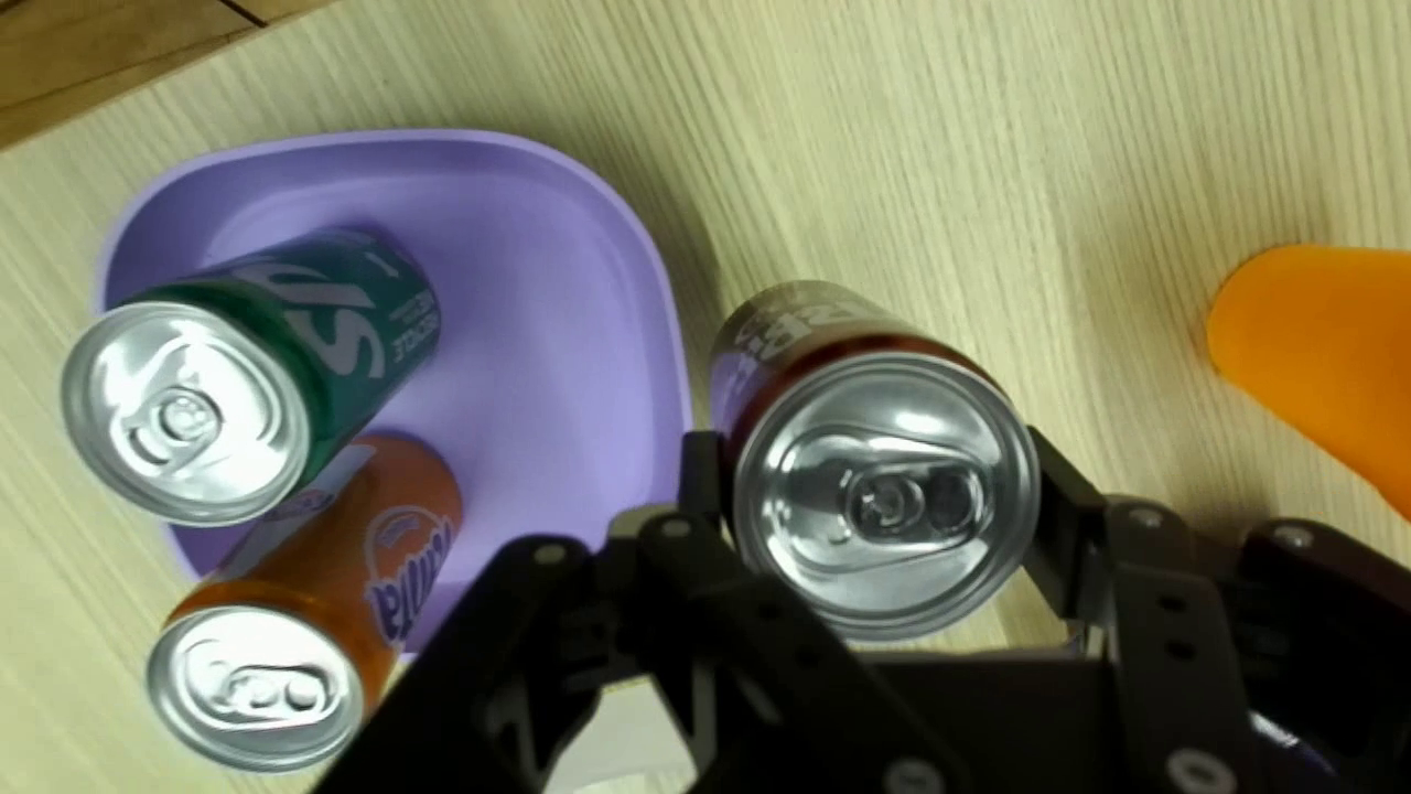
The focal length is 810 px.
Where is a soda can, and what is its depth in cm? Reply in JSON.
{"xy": [271, 660], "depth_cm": 20.1}
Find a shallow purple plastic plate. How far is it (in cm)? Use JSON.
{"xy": [546, 400], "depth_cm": 29.6}
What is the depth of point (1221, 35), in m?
0.267
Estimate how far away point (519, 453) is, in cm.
30.2
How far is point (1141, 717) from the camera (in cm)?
7.7
